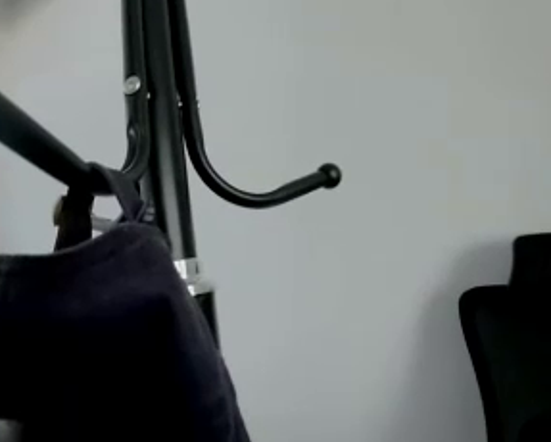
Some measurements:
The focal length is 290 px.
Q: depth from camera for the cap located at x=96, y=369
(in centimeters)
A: ~7.9cm.
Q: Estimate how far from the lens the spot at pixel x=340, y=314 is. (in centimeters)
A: ~74.3cm.
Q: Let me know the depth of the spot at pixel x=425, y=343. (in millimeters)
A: ~686mm.
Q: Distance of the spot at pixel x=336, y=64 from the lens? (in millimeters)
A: ~817mm.
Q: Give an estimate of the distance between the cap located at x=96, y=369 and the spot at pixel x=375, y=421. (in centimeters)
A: ~85.3cm.
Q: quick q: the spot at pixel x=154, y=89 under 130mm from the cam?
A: No.
